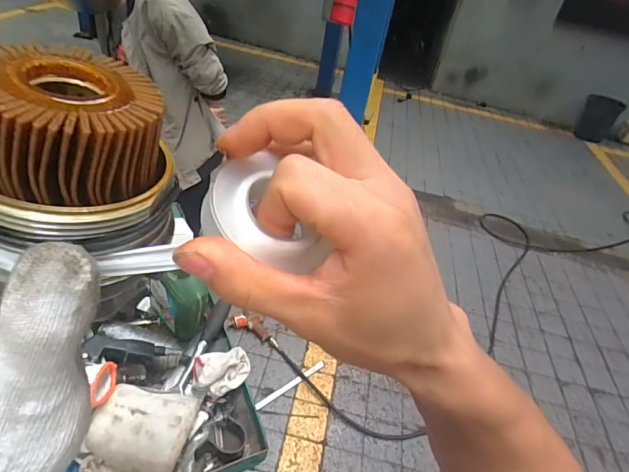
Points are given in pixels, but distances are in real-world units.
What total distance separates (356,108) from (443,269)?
4.062 feet

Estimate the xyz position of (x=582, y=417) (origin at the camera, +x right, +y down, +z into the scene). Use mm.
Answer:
(1217, 822, 1856)

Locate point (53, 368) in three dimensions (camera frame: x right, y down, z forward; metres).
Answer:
(-0.100, 0.051, 0.156)

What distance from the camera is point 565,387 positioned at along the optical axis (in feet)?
6.34

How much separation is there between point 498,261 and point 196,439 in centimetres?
249.6

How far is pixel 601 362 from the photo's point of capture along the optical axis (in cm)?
217.2

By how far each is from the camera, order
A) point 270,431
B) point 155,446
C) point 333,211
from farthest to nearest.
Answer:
1. point 270,431
2. point 155,446
3. point 333,211

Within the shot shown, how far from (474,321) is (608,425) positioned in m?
0.73

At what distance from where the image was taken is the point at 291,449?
1.54 metres

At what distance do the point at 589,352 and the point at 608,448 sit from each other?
55.5 cm

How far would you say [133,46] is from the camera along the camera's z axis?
121.0cm

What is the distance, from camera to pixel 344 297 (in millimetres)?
172

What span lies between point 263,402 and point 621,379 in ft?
6.04

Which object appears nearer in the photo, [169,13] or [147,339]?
[147,339]

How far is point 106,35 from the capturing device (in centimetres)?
128.7

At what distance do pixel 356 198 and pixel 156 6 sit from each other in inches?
47.53

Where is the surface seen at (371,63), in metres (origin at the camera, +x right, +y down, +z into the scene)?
(0.370, -1.109, 2.630)

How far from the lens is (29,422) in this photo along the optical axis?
16.0cm

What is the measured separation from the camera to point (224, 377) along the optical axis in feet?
2.30

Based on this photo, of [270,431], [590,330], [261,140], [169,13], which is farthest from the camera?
[590,330]

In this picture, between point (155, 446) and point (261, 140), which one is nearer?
point (261, 140)

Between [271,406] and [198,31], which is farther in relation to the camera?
[271,406]

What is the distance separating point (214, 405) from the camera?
2.283 ft
